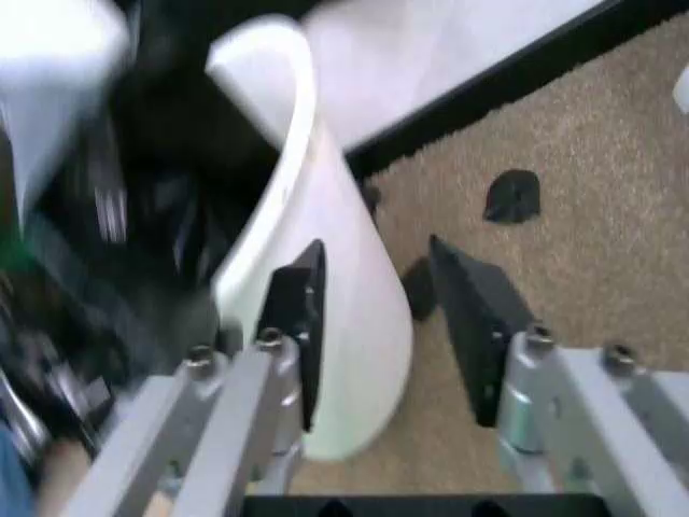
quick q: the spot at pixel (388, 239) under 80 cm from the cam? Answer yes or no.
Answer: Yes.
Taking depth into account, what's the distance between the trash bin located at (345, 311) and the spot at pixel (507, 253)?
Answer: The vector from the trash bin located at (345, 311) to the spot at pixel (507, 253) has a length of 22.2 cm.
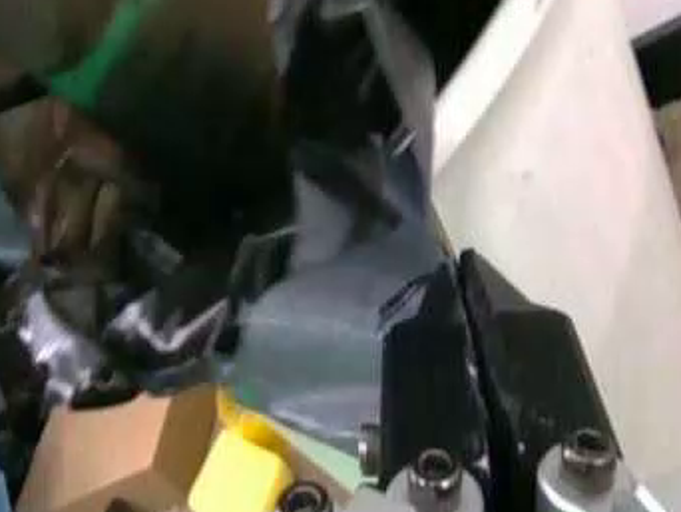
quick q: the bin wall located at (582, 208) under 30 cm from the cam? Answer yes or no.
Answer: Yes.
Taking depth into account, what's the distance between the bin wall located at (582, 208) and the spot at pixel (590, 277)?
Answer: The vector from the bin wall located at (582, 208) to the spot at pixel (590, 277) has a length of 2.4 cm.
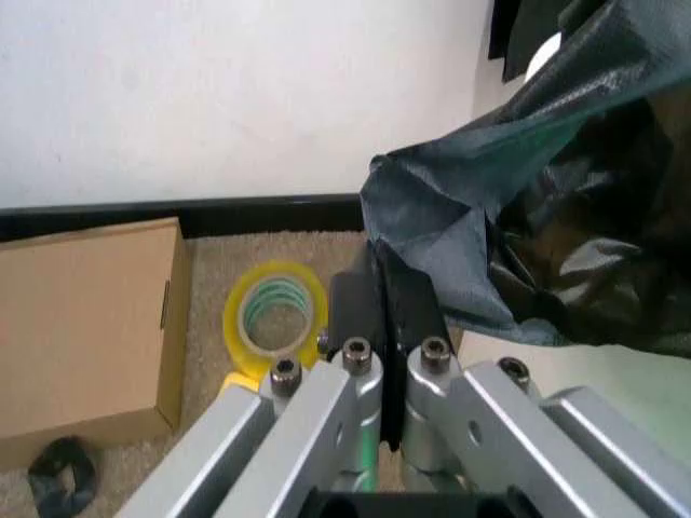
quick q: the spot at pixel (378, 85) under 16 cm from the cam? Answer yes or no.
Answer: No.
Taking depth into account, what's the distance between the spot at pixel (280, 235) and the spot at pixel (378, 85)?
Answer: The vector from the spot at pixel (280, 235) to the spot at pixel (378, 85) has a length of 20.9 cm.
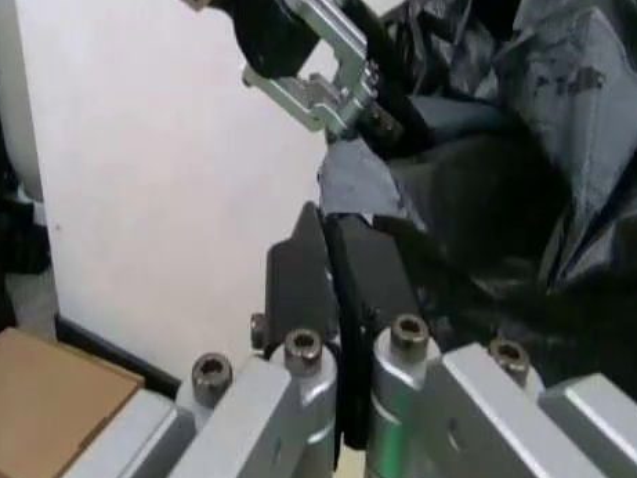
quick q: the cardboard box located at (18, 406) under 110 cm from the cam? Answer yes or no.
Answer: Yes.
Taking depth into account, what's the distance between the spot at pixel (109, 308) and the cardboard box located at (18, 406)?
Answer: The vector from the spot at pixel (109, 308) to the cardboard box located at (18, 406) has a length of 17.1 cm.
